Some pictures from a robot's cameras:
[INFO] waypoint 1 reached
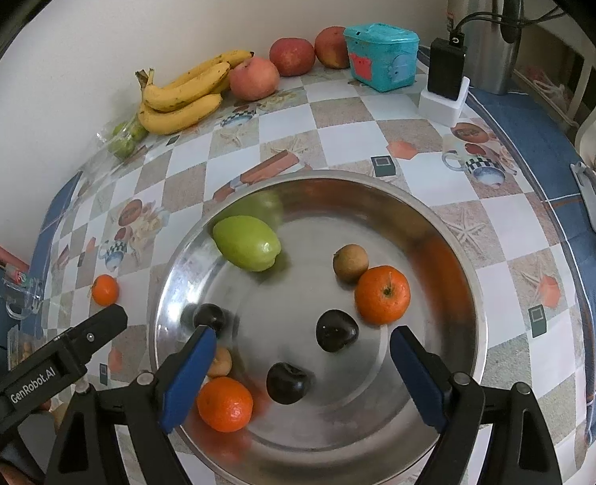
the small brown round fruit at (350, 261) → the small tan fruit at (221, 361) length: 11.3 centimeters
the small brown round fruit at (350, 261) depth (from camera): 15.7 centimeters
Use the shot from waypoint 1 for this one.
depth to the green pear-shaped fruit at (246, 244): 17.0 centimeters
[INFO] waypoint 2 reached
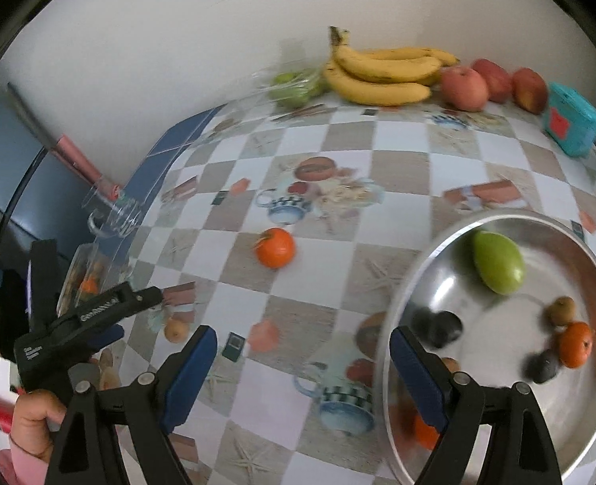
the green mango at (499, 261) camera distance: 12.7 centimeters
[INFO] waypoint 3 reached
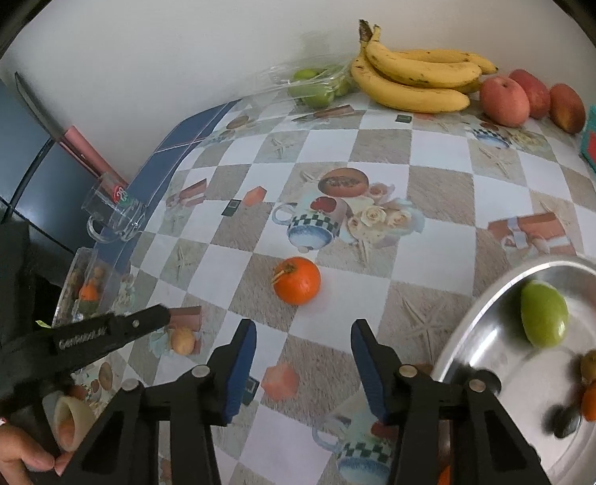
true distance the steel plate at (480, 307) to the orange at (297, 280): 12.7 centimeters
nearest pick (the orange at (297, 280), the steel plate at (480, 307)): The steel plate
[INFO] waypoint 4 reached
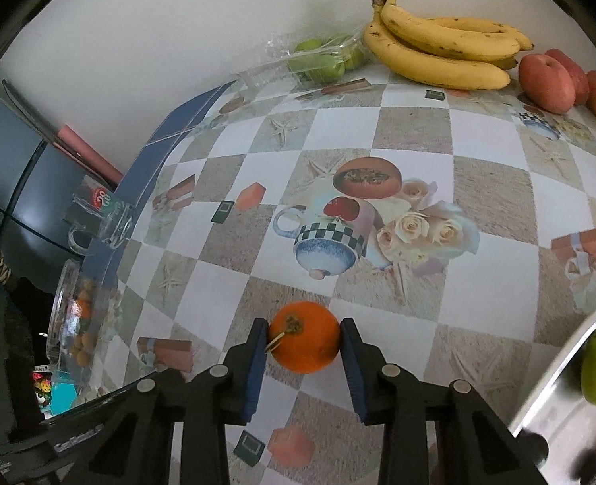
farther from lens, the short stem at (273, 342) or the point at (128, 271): The point at (128, 271)
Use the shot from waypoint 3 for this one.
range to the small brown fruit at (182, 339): 20.6 centimeters
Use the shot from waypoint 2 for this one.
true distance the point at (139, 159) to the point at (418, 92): 106.4 centimeters
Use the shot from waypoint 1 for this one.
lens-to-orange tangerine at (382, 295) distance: 13.7 centimeters
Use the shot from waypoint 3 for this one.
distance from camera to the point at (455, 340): 11.0 centimeters
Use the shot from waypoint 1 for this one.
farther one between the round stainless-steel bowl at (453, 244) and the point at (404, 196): The point at (404, 196)
